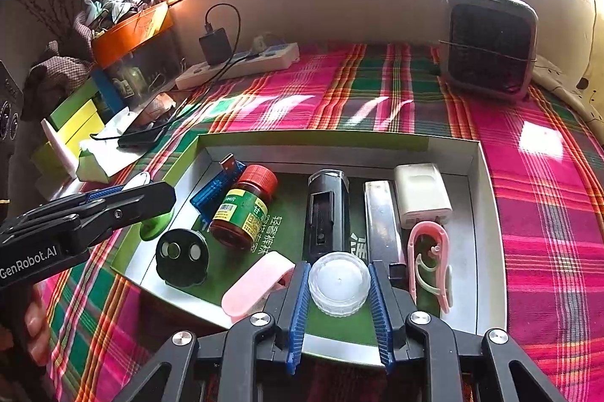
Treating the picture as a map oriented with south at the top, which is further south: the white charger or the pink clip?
The white charger
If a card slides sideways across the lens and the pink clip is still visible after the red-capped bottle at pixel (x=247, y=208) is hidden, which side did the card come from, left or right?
Left
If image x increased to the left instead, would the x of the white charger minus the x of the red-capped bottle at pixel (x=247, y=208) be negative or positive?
Negative
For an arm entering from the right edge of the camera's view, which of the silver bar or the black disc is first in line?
The silver bar
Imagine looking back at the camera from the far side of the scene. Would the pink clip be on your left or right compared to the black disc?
Left
